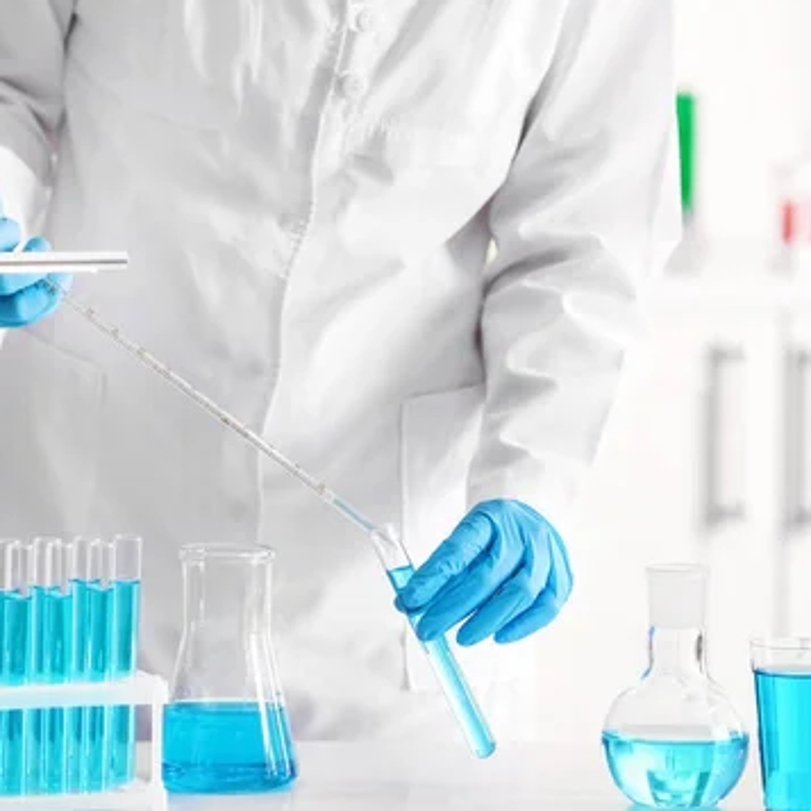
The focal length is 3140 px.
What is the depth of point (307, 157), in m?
2.178
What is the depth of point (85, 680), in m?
1.797
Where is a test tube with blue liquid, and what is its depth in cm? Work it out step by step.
Location: (48, 662)
Edges: (46, 793), (51, 539)
Size in pixels = sqrt((51 - 46)**2 + (793 - 539)**2) = 254 px
Physical size ~ 14.5 cm
Depth = focal length * physical size / size in pixels = 3140 * 14.5 / 254 = 179.3 cm
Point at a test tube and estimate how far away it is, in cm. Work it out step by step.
Location: (7, 662)
Edges: (7, 793), (10, 539)
Size in pixels = sqrt((10 - 7)**2 + (793 - 539)**2) = 254 px
Physical size ~ 14.5 cm
Depth = focal length * physical size / size in pixels = 3140 * 14.5 / 254 = 179.3 cm
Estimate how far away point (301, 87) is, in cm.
217.7
